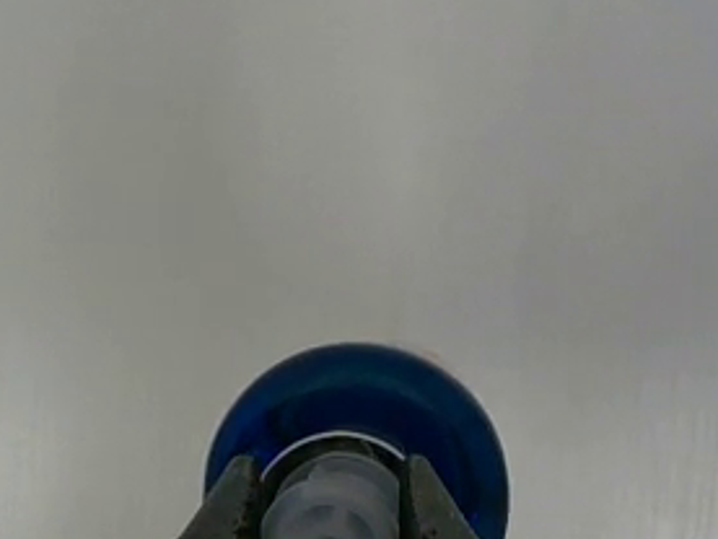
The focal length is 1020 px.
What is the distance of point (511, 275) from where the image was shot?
407 mm

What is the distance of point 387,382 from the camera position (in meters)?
0.168

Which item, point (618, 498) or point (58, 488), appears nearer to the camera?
point (618, 498)

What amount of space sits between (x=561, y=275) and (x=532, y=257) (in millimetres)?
13

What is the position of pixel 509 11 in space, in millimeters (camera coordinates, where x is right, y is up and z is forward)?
(60, 103, 414)

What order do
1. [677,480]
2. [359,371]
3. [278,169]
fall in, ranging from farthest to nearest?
[278,169] → [677,480] → [359,371]

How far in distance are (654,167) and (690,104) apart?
0.092ft

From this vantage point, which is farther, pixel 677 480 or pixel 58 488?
pixel 58 488

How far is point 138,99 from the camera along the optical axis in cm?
42.9

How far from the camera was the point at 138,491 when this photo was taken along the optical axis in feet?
1.377

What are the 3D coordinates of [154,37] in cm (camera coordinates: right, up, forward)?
(-8.5, 9.6, 43.0)

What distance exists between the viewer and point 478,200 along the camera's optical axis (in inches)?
16.15

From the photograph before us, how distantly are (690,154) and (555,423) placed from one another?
0.389 ft

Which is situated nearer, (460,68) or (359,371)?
(359,371)

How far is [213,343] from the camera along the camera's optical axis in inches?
16.51

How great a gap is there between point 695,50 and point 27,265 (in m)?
0.287

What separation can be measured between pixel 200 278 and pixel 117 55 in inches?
3.95

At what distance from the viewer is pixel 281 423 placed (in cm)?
17.1

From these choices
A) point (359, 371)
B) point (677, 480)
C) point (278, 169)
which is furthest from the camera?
point (278, 169)

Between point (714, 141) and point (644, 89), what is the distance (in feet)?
0.112

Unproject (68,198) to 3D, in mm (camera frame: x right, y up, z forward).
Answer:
(-122, 30, 430)

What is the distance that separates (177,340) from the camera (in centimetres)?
42.1

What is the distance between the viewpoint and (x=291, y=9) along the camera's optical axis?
1.391 feet
